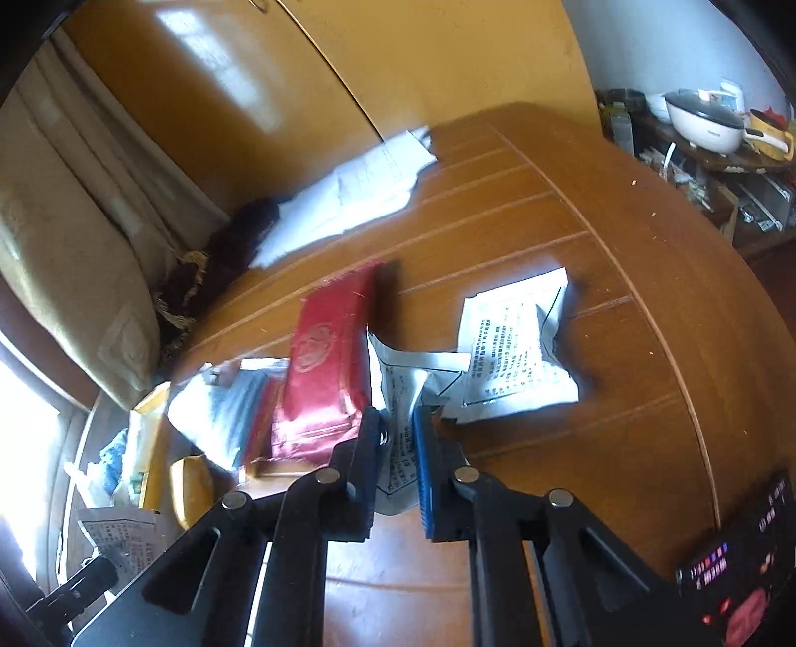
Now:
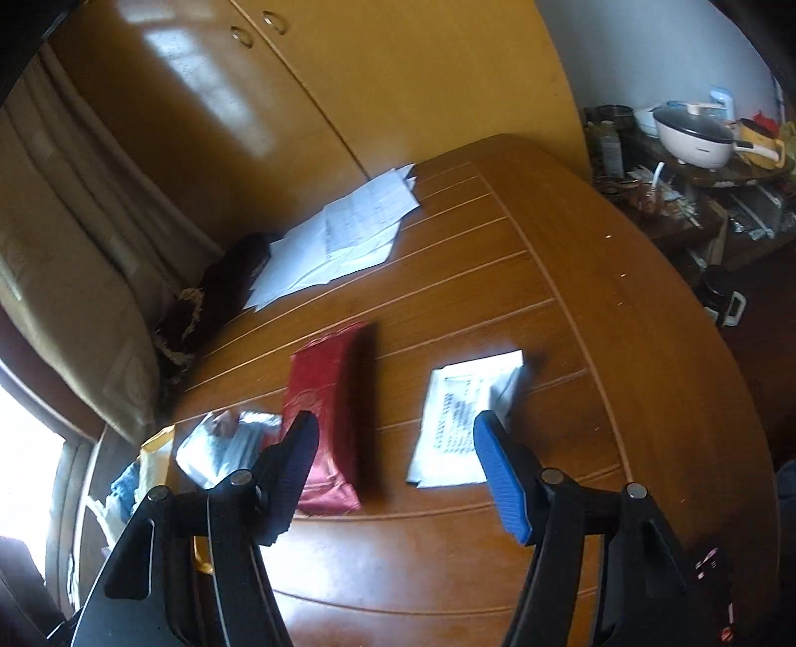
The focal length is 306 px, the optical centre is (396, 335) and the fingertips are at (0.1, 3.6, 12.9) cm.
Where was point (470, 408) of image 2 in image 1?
[512, 332]
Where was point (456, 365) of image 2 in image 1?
[491, 291]
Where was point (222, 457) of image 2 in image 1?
[219, 408]
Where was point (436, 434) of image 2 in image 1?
[474, 361]
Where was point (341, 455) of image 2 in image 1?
[359, 391]
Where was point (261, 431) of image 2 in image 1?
[265, 377]
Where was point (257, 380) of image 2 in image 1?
[263, 331]
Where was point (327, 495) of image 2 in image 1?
[342, 439]
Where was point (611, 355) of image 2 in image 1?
[653, 283]
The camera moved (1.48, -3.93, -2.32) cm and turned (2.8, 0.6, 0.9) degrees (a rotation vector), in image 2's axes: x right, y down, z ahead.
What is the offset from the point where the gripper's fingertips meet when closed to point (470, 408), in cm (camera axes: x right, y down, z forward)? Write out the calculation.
Same point in image 1: (512, 332)
Lens distortion: small
Corrected for the turn = (512, 332) rotated by (-2.8, -0.6, -0.9) degrees = (508, 345)
Disparity in y = 345 − 408 = -63 px
Pixels from centre = 345 − 335 = 10 px
Depth = (focal length × move down − pixels from centre × move ahead) / disparity = (306 × (-3.93) − 10 × (-2.32)) / (-63) = (-1202.58 − (-23.2)) / (-63) = -1179.38 / (-63) = 18.7 cm
Right of the camera ≈ 4.7 cm
Down from the camera ≈ 4.7 cm
Offset = (right, down, depth) − fingertips = (4.7, 4.7, 18.7) − (0.1, 3.6, 12.9) = (4.6, 1.1, 5.8) cm
Is that point where the fingertips would close? no
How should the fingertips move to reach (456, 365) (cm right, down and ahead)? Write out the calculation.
Same point in image 1: (491, 291)
Lens distortion: small
Corrected for the turn = (491, 291) rotated by (-2.8, -0.6, -0.9) degrees = (486, 305)
Disparity in y = 305 − 365 = -60 px
Pixels from centre = 305 − 335 = -30 px
Depth = (focal length × move down − pixels from centre × move ahead) / disparity = (306 × (-3.93) − (-30) × (-2.32)) / (-60) = (-1202.58 − 69.6) / (-60) = -1272.18 / (-60) = 21.2 cm
Right of the camera = (x − centre x) × depth / focal length = (456 − 396) × 21.2 / 306 = 4.2 cm
Down from the camera = (y − centre y) × depth / focal length = (365 − 335) × 21.2 / 306 = 2.1 cm
Offset = (right, down, depth) − fingertips = (4.2, 2.1, 21.2) − (0.1, 3.6, 12.9) = (4.1, -1.5, 8.3) cm
Is that point where the fingertips would close? no
